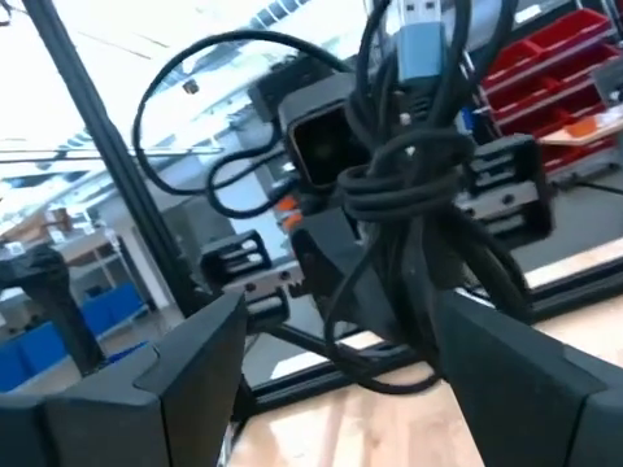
depth to the point at (126, 334) = 373.2 centimetres
depth to the point at (77, 79) = 64.6 centimetres
depth to the point at (410, 62) = 13.7 centimetres
